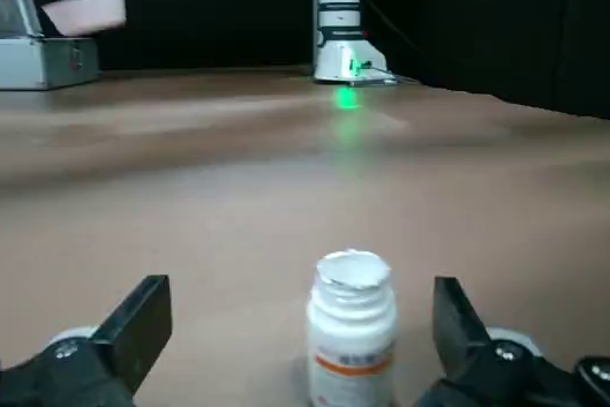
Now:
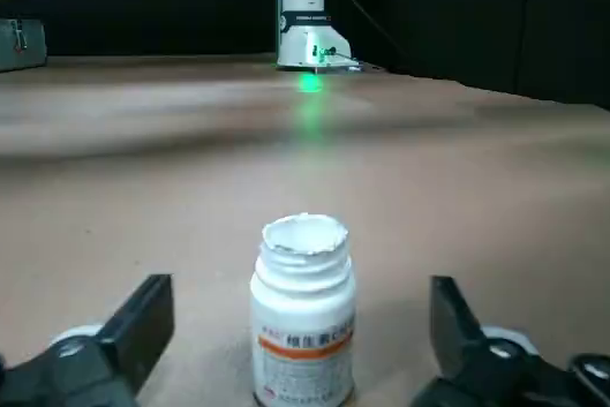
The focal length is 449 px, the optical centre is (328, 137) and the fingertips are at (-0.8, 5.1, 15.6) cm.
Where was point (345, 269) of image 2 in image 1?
[387, 301]
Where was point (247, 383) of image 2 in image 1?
[302, 392]
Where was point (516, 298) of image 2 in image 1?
[539, 320]
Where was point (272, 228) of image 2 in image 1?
[327, 264]
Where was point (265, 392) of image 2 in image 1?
[320, 401]
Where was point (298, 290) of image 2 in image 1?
[349, 318]
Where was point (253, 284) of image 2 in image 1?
[310, 309]
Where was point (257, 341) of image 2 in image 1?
[314, 358]
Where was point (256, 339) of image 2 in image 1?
[313, 356]
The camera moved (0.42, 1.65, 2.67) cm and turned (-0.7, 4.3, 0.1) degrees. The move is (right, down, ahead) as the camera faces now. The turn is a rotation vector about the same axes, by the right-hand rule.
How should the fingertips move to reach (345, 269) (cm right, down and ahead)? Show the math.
Match in image 1: (387, 301)
Lens distortion: small
With the camera's turn undone = (387, 301) rotated by (0.7, -4.3, -0.1) degrees = (353, 294)
Parallax in y = 294 - 269 = 25 px
Pixels from centre = 294 - 137 = 157 px
Depth = (focal length * move down - pixels from centre * move ahead) / parallax = (449 * 1.65 - 157 * 2.67) / 25 = (740.85 - 419.19) / 25 = 321.66 / 25 = 12.9 cm
Right of the camera = (x - centre x) * depth / focal length = (345 - 328) * 12.9 / 449 = 0.5 cm
Down from the camera = (y - centre y) * depth / focal length = (269 - 137) * 12.9 / 449 = 3.8 cm
From the fingertips = (right, down, depth) - fingertips = (0.5, 3.8, 12.9) - (-0.8, 5.1, 15.6) = (1.3, -1.3, -2.7) cm
Is that point where the fingertips would close? maybe
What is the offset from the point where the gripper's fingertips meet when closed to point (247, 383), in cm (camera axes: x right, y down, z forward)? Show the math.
Match in image 1: (302, 392)
Lens distortion: small
With the camera's turn undone = (302, 392) rotated by (0.7, -4.3, -0.1) degrees = (269, 387)
Parallax in x = 269 - 247 = 22 px
Pixels from centre = 269 - 328 = -59 px
Depth = (focal length * move right - pixels from centre * move ahead) / parallax = (449 * 0.42 - (-59) * 2.67) / 22 = (188.58 - (-157.53)) / 22 = 346.11 / 22 = 15.7 cm
Right of the camera = (x - centre x) * depth / focal length = (247 - 328) * 15.7 / 449 = -2.8 cm
Down from the camera = (y - centre y) * depth / focal length = (383 - 137) * 15.7 / 449 = 8.6 cm
From the fingertips = (right, down, depth) - fingertips = (-2.8, 8.6, 15.7) - (-0.8, 5.1, 15.6) = (-2.0, 3.5, 0.1) cm
Is that point where the fingertips would close? no
